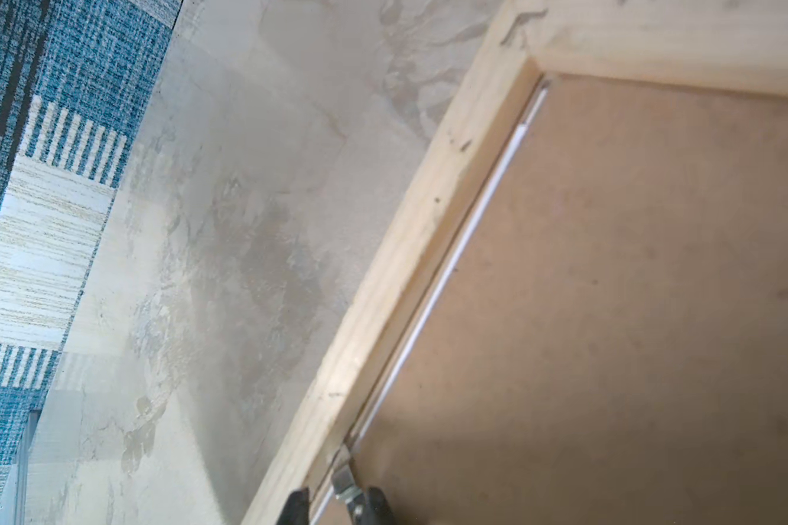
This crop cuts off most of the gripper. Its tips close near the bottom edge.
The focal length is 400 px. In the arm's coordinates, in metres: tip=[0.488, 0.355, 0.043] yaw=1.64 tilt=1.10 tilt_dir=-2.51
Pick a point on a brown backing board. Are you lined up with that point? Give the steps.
Brown backing board: pixel (644, 415)
Spot straight below the gripper: (372, 511)
Offset right in the image ≈ 0.063 m
Offset up in the image ≈ 0.018 m
Image right, in the arm's axes = (cos(yaw), sin(yaw)) = (cos(1.64), sin(1.64)) = (-0.069, 0.998)
Image up, in the arm's axes = (-sin(yaw), cos(yaw)) = (-0.998, -0.069)
Move = offset right × image right + offset up × image up = 0.063 × (-0.069, 0.998) + 0.018 × (-0.998, -0.069) = (-0.022, 0.062) m
Goal = tip + move = (0.488, 0.355) + (-0.022, 0.062) = (0.466, 0.417) m
Length of the move = √((-0.022)² + 0.062²) = 0.066 m
Lined up (within 0.02 m)? 0.066 ≥ 0.02, so no
